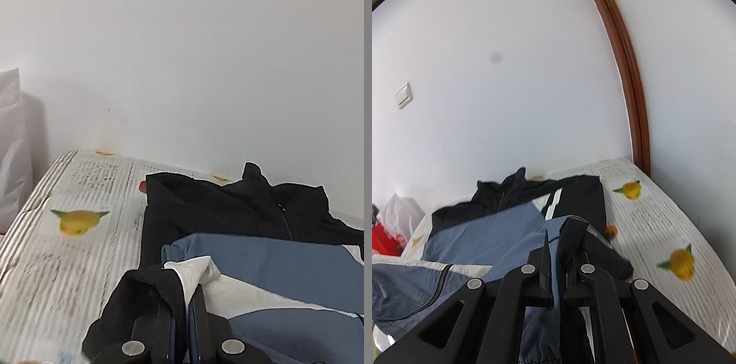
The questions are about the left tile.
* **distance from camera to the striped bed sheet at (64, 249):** 12.8 in
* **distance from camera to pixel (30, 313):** 9.4 in
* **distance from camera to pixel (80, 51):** 18.3 in
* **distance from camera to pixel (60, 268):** 11.8 in
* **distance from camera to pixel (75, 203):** 15.9 in
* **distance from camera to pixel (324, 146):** 22.5 in
